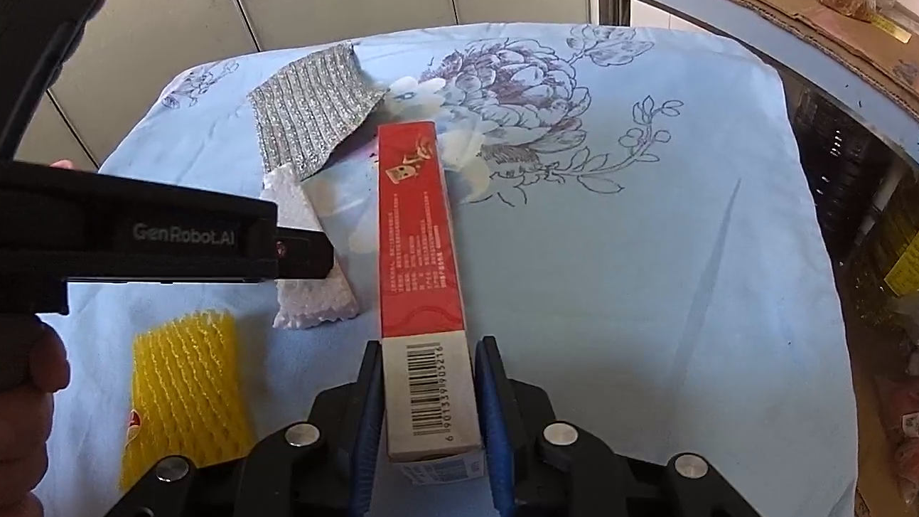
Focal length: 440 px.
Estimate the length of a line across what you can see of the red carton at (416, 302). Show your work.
Real size ≈ 2.4 cm
Edge pixels: (380, 305), (461, 300)
Apparent size = √((461 − 380)² + (305 − 300)²) = 81 px
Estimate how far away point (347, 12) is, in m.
0.732
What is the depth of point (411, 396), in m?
0.109
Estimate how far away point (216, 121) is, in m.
0.312
